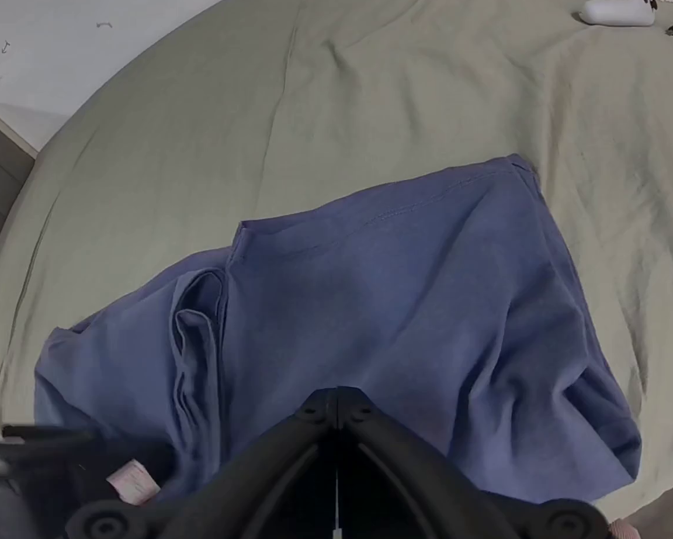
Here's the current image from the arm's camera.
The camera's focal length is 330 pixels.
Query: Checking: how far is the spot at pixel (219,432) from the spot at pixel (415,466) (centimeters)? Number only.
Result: 13.8
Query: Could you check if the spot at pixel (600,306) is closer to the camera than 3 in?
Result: no
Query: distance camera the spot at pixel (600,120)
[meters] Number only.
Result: 0.166
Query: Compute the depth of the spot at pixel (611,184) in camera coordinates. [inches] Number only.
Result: 5.9
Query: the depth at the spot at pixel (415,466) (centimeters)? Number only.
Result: 6.5
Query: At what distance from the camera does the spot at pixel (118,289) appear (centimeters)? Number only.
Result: 26.1
